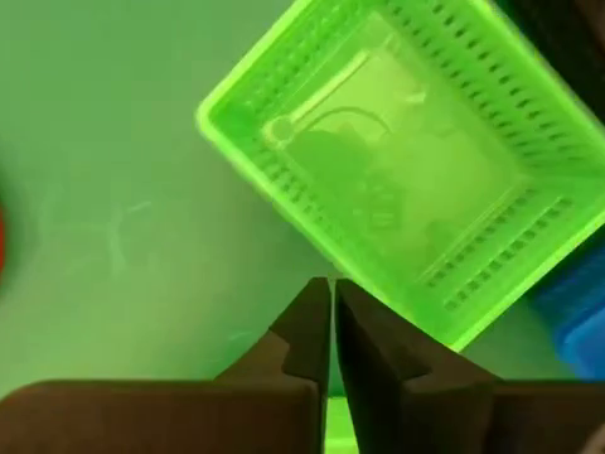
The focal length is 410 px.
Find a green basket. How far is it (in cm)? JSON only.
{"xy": [425, 170], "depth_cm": 22.3}
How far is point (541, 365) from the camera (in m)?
0.25
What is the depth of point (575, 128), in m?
0.17
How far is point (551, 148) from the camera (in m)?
0.19
